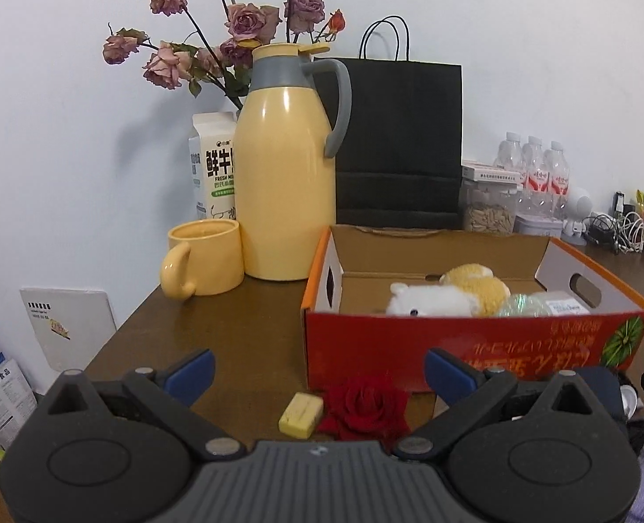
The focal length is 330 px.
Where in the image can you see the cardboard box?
(455,350)

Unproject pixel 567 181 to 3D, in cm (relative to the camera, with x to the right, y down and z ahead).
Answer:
(54.8, -18.3, 57.1)

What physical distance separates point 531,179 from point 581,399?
26.25 inches

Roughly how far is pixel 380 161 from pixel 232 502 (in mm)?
538

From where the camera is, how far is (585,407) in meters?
0.063

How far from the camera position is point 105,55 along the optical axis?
0.378 m

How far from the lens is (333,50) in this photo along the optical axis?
0.549 metres

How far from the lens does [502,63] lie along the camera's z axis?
21.19 inches

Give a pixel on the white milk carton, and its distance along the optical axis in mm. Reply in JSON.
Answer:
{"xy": [212, 169], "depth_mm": 463}

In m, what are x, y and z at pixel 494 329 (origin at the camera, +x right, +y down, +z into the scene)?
(0.117, 0.045, 0.199)

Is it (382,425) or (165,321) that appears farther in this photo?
(165,321)

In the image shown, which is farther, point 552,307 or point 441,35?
point 441,35

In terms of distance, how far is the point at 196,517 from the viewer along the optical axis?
1.47 inches

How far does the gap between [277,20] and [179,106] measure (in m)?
0.318

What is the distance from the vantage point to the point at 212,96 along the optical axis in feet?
1.915

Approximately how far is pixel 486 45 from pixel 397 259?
532 millimetres

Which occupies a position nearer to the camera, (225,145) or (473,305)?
(473,305)

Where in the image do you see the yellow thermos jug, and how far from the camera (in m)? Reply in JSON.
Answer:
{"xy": [285, 173], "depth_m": 0.388}

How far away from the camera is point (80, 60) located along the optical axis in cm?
52.8

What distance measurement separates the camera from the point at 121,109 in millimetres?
584
